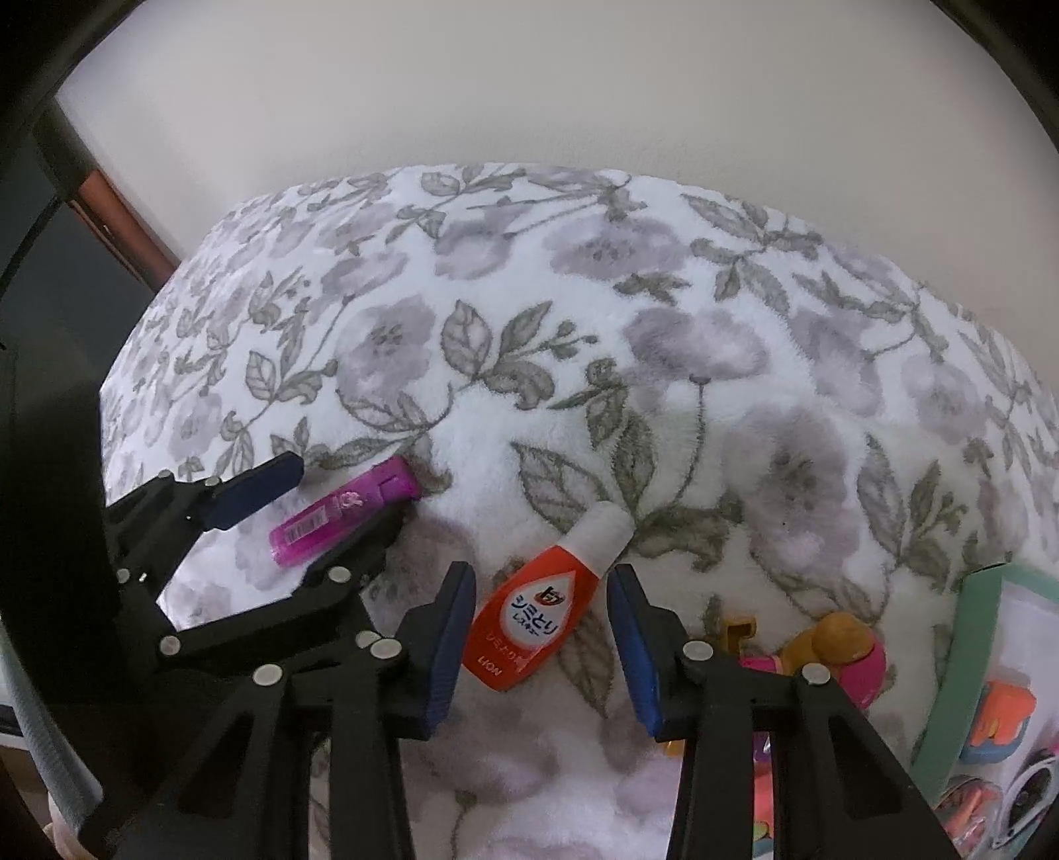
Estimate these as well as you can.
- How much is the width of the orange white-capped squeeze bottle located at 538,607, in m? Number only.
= 0.026
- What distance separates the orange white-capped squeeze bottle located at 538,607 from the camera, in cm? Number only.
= 12.6
